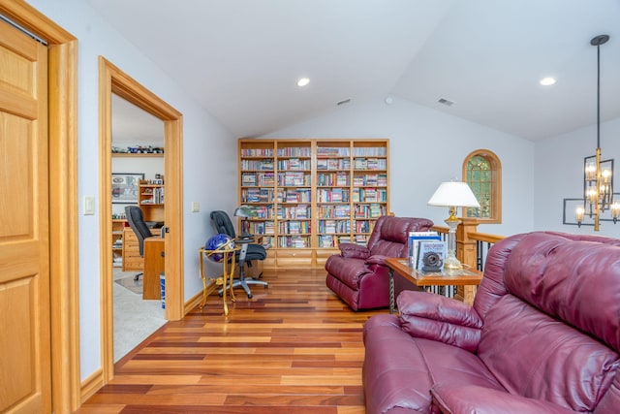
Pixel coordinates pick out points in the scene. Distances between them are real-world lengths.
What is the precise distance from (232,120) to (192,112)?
1127 mm

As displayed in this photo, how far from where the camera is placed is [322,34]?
2861mm

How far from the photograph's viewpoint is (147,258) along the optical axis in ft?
11.2

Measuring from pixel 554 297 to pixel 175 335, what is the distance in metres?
2.61

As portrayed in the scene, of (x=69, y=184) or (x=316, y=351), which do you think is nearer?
(x=69, y=184)

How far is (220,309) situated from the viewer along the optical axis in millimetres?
3230

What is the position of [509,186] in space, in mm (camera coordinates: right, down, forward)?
(3772, -385, 5812)

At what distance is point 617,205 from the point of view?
11.2ft

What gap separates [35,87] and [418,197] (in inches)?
211

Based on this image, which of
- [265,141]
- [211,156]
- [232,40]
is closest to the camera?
[232,40]

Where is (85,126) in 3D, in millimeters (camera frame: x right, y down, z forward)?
(-1284, -460, 1756)

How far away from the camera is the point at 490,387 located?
3.82ft

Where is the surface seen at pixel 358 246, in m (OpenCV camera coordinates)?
(0.62, 0.50, 3.89)

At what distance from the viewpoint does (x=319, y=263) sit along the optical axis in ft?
17.6

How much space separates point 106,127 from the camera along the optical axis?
191 cm

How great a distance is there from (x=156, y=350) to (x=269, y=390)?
106 cm

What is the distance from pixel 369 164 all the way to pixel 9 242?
4812mm

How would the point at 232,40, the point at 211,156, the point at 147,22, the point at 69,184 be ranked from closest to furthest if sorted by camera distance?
the point at 69,184 < the point at 147,22 < the point at 232,40 < the point at 211,156

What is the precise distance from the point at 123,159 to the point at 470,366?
651cm

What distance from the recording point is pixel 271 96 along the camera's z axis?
12.9ft

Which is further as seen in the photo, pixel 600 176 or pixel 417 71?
pixel 417 71

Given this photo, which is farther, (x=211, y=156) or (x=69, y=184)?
(x=211, y=156)

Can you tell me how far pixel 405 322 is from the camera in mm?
1567
